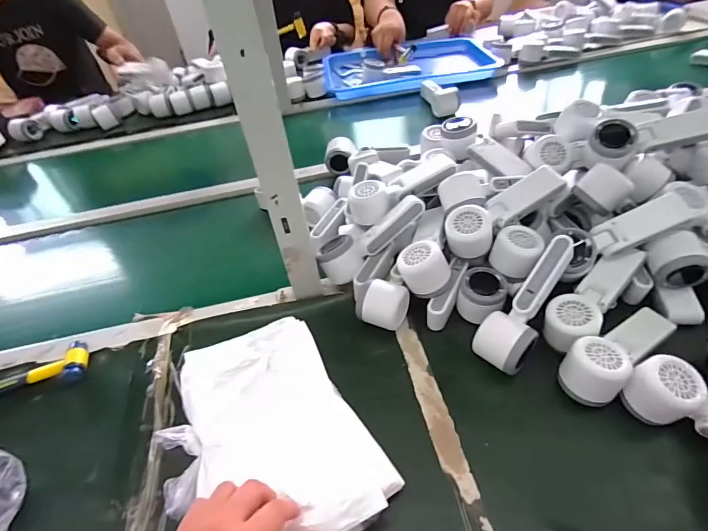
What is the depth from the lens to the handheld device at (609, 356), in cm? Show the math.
Edges: (649, 308), (569, 397)
Physical span across the line of sight ≈ 13.6 cm
Apparent span = √((649 − 569)² + (397 − 308)²) = 120 px
Focal length ≈ 410 px
Depth = focal length × physical span / apparent span = 410 × 13.6 / 120 = 46.5 cm
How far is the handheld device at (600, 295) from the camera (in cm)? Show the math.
Edges: (544, 339), (645, 254)
Physical span across the line of sight ≈ 16.2 cm
Apparent span = √((645 − 544)² + (339 − 254)²) = 132 px
Depth = focal length × physical span / apparent span = 410 × 16.2 / 132 = 50.3 cm
